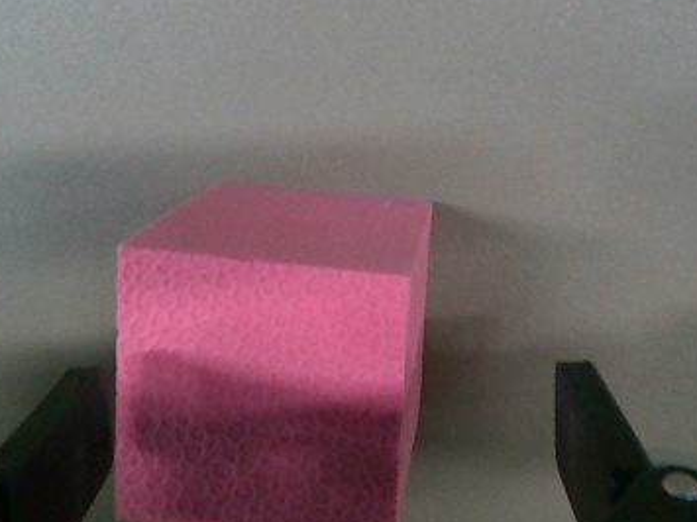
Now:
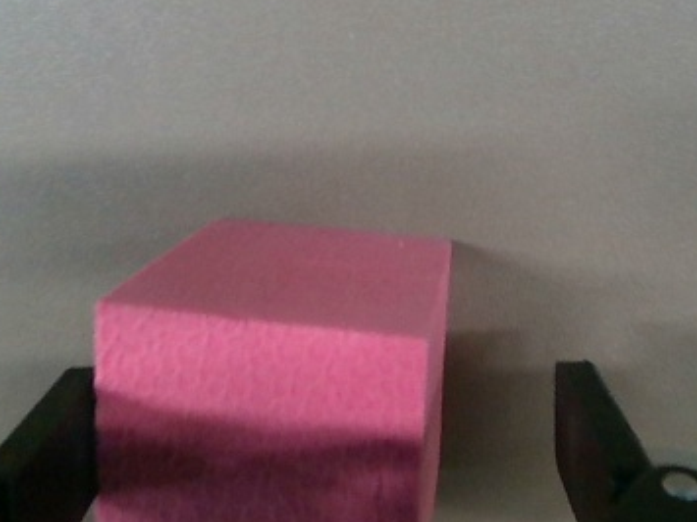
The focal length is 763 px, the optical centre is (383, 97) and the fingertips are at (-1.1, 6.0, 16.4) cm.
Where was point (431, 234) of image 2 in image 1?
[416, 196]
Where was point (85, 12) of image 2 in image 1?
out of view
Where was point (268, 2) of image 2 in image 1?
out of view
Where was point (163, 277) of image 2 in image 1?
[176, 227]
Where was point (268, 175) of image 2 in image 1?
[268, 144]
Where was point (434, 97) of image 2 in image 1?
[421, 72]
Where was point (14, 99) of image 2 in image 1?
[33, 74]
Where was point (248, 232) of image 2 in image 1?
[249, 193]
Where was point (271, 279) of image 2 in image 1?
[272, 229]
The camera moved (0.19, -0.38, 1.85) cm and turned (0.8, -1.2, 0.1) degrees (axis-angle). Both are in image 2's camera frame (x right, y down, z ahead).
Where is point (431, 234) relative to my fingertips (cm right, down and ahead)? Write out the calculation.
Same point in image 1: (416, 196)
Lens distortion: small
With the camera's turn undone = (416, 196) rotated by (-0.8, 1.2, -0.1) degrees = (432, 207)
Disparity in y = 207 - 234 = -27 px
Pixels from centre = 207 - 97 = 110 px
Depth = (focal length · move down - pixels from centre · move ahead) / disparity = (763 · (-0.38) - 110 · 1.85) / (-27) = (-289.94 - 203.5) / (-27) = -493.44 / (-27) = 18.3 cm
Right of the camera = (x - centre x) · depth / focal length = (431 - 383) · 18.3 / 763 = 1.2 cm
Down from the camera = (y - centre y) · depth / focal length = (234 - 97) · 18.3 / 763 = 3.3 cm
From the fingertips = (right, down, depth) - fingertips = (1.2, 3.3, 18.3) - (-1.1, 6.0, 16.4) = (2.3, -2.7, 1.9) cm
Would the fingertips close on that exact spot? no
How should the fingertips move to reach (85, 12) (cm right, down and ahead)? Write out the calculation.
Same point in image 1: out of view, so can't triangulate
Depth by eye ≈ 19.1 cm
Right of the camera = (x - centre x) · depth / focal length = (85 - 383) · 19.1 / 763 = -7.5 cm
Down from the camera = (y - centre y) · depth / focal length = (12 - 97) · 19.1 / 763 = -2.1 cm
From the fingertips = (right, down, depth) - fingertips = (-7.5, -2.1, 19.1) - (-1.1, 6.0, 16.4) = (-6.4, -8.1, 2.7) cm
Would the fingertips close on that exact spot? no
